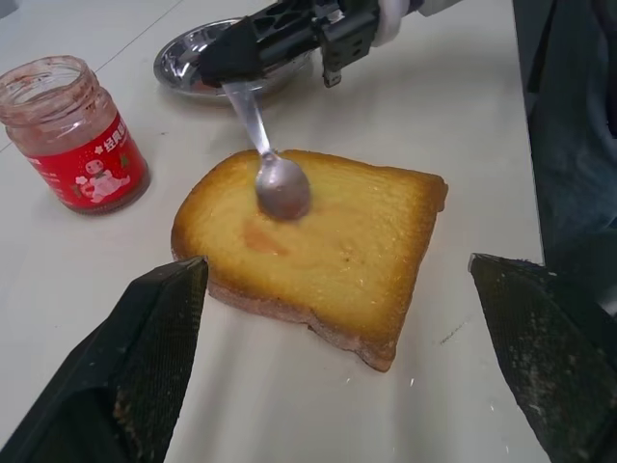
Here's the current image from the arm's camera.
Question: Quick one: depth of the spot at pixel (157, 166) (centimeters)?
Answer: That's 26.9 centimeters.

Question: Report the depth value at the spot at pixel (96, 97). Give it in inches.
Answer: The spot at pixel (96, 97) sits about 8.0 inches away.

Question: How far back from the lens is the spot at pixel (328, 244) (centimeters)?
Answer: The depth is 19.1 centimeters.

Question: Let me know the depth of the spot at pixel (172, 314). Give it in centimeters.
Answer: Its depth is about 7.5 centimeters.

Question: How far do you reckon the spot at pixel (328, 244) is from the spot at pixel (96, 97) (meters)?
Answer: Roughly 0.148 meters.

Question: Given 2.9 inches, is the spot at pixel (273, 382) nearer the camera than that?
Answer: no

